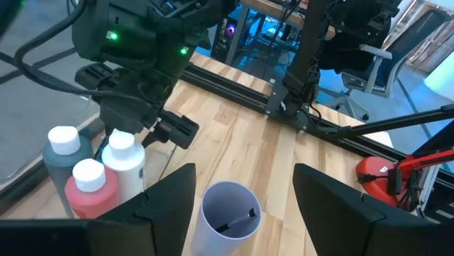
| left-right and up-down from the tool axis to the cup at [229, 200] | 0.4 in left, then 5.7 in down |
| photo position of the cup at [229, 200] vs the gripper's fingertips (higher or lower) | lower |
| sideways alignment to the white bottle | 5.2 in left |
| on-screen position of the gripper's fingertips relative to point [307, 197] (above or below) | above |
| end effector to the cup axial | 6.7 in |
